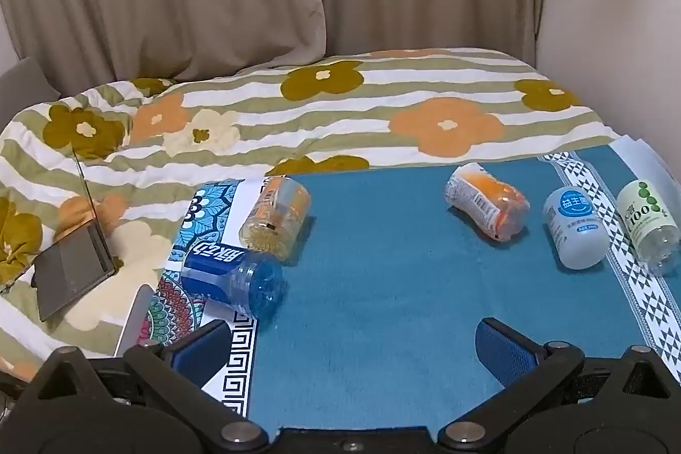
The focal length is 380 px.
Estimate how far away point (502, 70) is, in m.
1.16
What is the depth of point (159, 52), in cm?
132.2
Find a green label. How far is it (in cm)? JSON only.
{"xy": [652, 222], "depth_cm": 32.9}
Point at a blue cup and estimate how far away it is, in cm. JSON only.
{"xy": [234, 275], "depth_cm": 33.0}
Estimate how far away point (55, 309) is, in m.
0.59
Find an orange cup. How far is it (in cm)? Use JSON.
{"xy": [486, 202], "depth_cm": 38.1}
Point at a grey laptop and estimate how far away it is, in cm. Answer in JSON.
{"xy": [76, 265], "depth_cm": 68.9}
